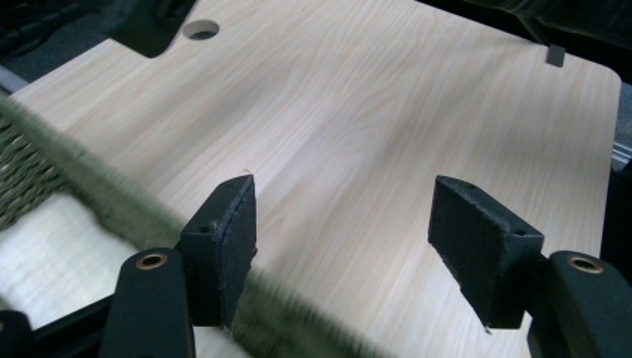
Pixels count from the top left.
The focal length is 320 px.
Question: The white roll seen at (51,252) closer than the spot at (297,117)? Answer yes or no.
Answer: yes

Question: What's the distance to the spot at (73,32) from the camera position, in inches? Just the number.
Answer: 59.5

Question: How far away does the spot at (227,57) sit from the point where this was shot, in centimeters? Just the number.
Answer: 41.2

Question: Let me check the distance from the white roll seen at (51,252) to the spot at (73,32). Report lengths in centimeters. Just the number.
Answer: 172.5

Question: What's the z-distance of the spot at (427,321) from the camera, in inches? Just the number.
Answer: 10.0

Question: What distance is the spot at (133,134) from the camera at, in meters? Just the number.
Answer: 0.338

